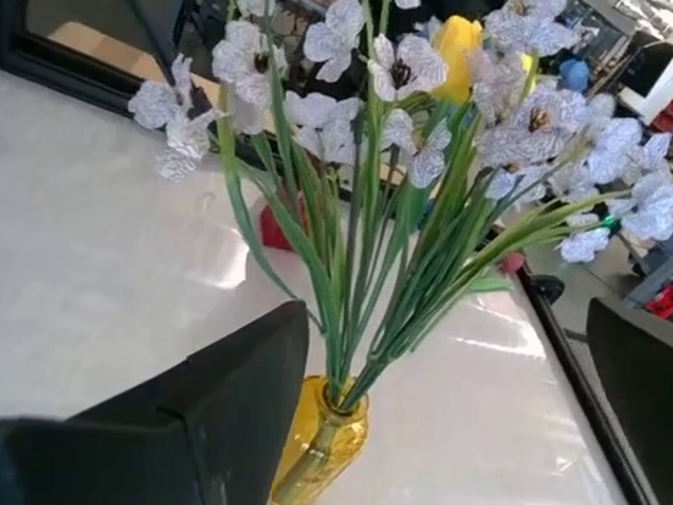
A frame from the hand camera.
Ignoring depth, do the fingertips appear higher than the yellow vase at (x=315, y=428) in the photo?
yes
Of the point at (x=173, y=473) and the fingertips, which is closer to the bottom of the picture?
the point at (x=173, y=473)
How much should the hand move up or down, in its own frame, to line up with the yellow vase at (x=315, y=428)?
down by 0.145 metres
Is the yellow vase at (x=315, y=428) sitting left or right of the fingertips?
left
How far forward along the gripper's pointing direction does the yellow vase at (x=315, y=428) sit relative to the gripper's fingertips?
0.125 metres
